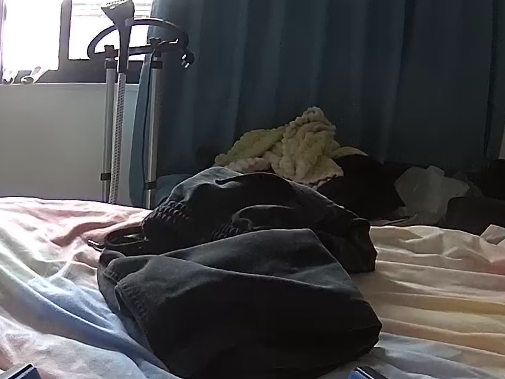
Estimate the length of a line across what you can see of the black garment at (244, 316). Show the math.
Physical size: about 21.5 cm
Endpoints: (140, 330), (365, 300)
Size in pixels = sqrt((365 - 140)^2 + (330 - 300)^2) = 227 px
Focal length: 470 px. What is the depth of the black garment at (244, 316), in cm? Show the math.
Depth = focal length * physical size / size in pixels = 470 * 21.5 / 227 = 44.5 cm
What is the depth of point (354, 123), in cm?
182.8
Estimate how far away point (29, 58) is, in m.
1.837
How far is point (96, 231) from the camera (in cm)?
70.6
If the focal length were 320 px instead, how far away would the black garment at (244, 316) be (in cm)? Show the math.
Depth = focal length * physical size / size in pixels = 320 * 21.5 / 227 = 30.3 cm
